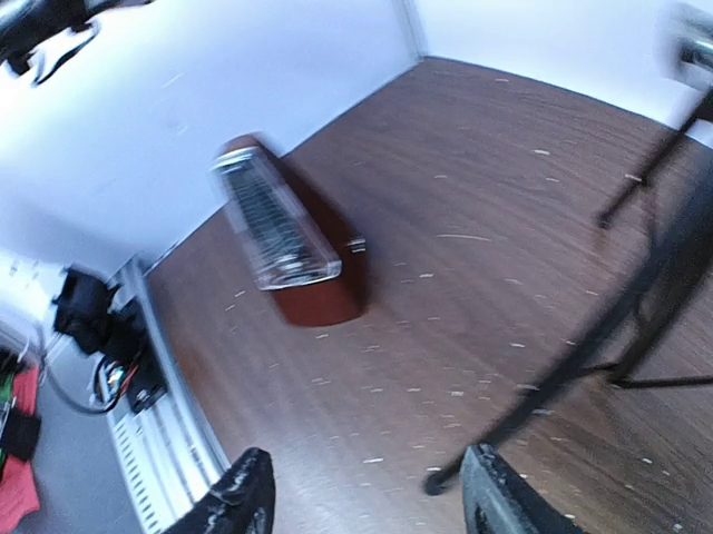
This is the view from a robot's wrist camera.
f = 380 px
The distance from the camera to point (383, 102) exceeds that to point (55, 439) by 0.220m.
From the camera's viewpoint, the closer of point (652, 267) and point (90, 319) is point (652, 267).
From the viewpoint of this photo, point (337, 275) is 0.349m away.
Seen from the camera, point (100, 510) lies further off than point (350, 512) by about 0.050m.
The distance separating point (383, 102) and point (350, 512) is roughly 0.615m.
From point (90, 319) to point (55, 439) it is 0.276m.
